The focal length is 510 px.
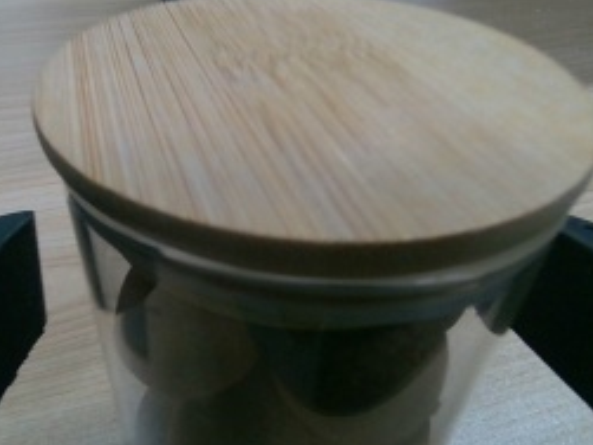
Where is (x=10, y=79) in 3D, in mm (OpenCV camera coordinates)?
(-145, -73, 239)

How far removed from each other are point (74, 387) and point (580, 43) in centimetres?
33.8

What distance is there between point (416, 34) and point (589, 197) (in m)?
0.144

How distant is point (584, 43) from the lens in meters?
0.328

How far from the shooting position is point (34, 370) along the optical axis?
0.116m

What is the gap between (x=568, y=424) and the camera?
0.123 m

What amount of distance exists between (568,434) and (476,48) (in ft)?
0.294

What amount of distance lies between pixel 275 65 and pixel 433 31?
0.027 m

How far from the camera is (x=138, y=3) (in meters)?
0.356

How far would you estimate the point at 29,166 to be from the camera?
181mm

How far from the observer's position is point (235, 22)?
3.05 inches

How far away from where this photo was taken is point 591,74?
287 mm

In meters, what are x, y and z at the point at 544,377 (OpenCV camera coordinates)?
(0.058, 0.037, 0.133)

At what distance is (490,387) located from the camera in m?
0.129

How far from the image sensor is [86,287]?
0.138 meters

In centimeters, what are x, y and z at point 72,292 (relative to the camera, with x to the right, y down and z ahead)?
(-6.2, 2.0, 13.6)

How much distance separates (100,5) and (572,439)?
362 millimetres
